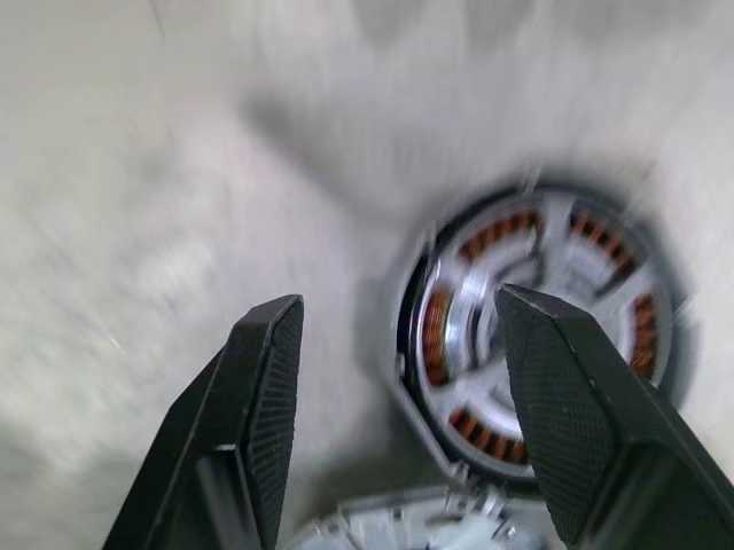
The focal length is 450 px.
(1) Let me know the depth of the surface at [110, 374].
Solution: ~130 millimeters
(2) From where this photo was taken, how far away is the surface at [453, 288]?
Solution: ~133 millimeters
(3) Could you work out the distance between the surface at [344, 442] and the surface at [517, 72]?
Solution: ~133 millimeters
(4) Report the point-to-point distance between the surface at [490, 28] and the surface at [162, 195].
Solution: ~121 millimeters
